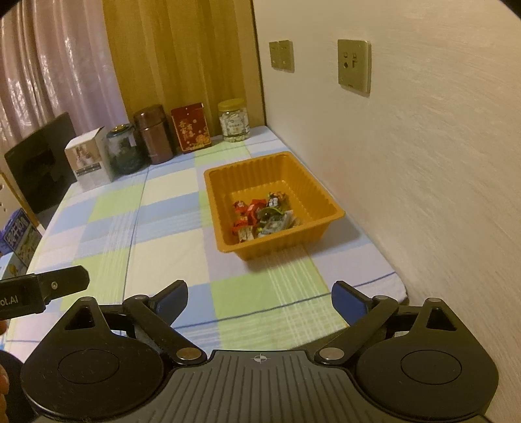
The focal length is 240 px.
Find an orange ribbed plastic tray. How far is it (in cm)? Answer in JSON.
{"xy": [228, 182], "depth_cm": 56.4}
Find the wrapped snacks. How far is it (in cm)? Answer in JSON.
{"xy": [262, 216], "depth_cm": 46.4}
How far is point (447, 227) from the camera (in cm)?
23.1
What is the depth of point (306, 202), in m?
0.495
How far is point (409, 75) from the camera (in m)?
0.212
